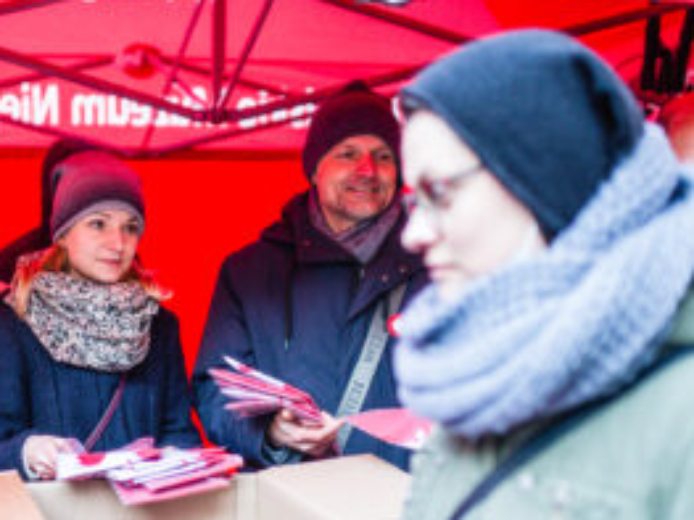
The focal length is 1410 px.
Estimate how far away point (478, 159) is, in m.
1.399
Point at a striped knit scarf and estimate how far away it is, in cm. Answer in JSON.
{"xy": [566, 304], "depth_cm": 132.2}
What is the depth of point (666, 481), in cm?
128.2
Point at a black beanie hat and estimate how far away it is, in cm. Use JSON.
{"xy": [534, 117], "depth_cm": 136.4}
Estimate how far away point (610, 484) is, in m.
1.312
